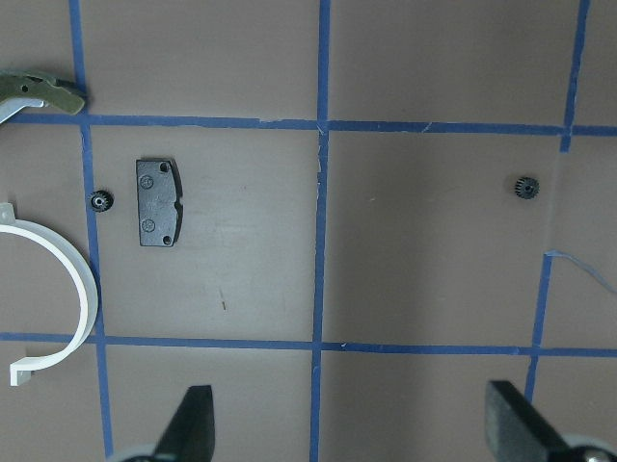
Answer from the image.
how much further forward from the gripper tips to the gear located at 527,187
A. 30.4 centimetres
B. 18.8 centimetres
A

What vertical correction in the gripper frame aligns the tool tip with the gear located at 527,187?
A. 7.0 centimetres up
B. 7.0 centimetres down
A

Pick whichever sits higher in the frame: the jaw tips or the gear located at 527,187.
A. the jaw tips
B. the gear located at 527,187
B

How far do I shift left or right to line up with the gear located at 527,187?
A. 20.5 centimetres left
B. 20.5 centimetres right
B

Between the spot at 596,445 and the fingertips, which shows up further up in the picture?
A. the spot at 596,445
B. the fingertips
B

